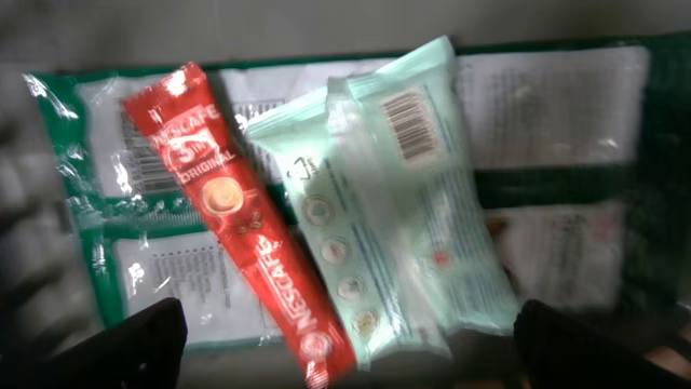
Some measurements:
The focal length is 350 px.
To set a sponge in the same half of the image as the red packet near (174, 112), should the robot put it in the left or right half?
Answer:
left
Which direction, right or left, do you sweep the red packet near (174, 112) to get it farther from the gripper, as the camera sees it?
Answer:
left
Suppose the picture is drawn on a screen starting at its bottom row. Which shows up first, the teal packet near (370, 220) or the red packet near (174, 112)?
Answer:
the teal packet
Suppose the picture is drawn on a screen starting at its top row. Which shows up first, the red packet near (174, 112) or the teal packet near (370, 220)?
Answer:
the red packet
